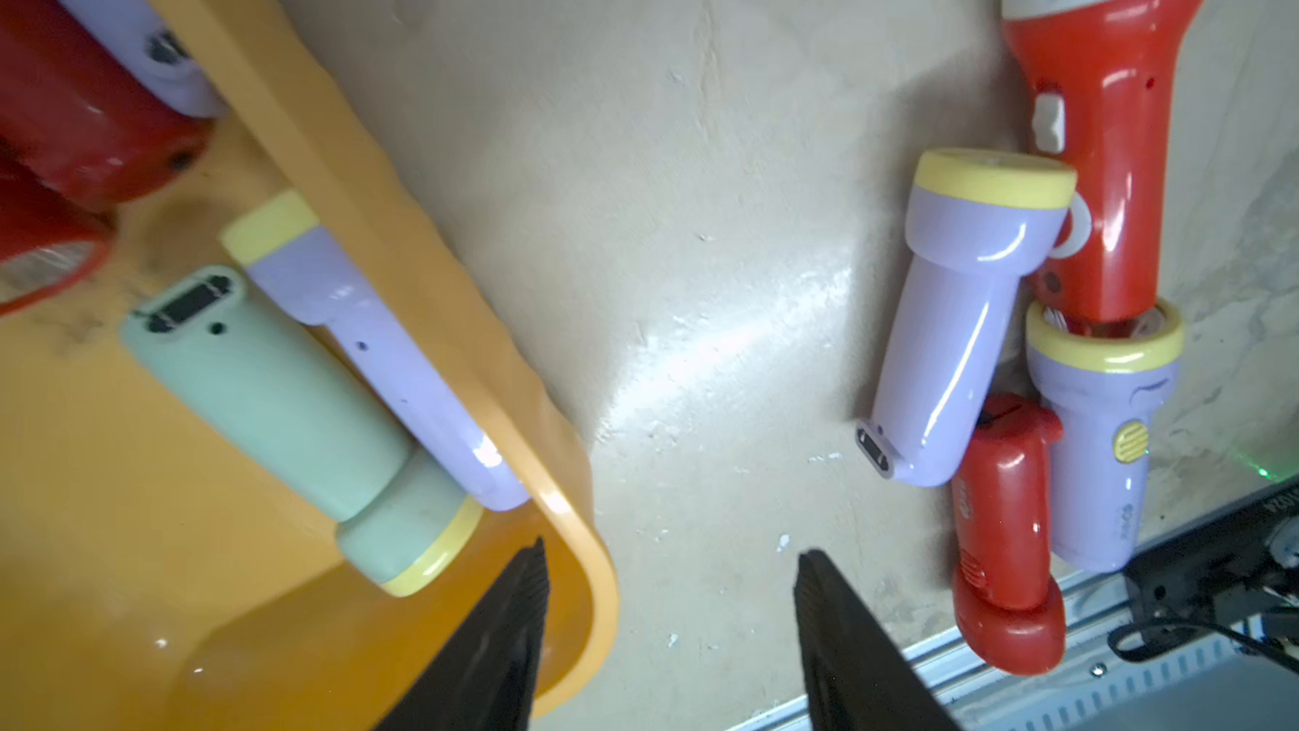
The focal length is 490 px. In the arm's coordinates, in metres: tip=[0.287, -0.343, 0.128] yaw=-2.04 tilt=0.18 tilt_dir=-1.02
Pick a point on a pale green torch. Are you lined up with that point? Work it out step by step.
Pale green torch: pixel (287, 408)
Going straight down, the gripper lands at: (653, 350)
Gap right in the picture ~ -0.112 m
Gap up in the picture ~ 0.005 m, ignoring height (the point only appears below the landing spot because of the viewpoint)
Picture right, in the arm's axes = (cos(yaw), sin(yaw)) = (cos(-2.04), sin(-2.04)) = (-0.452, -0.892)
Picture up, in the arm's axes = (-sin(yaw), cos(yaw)) = (0.892, -0.452)
Move = gap right * picture right + gap up * picture up = -0.112 * (-0.452, -0.892) + 0.005 * (0.892, -0.452) = (0.055, 0.098) m
Target = tip + move = (0.287, -0.343) + (0.055, 0.098) = (0.342, -0.245) m
Distance to move = sqrt(0.055**2 + 0.098**2) = 0.112 m
Lined up (within 0.02 m)? 0.112 >= 0.02, so no
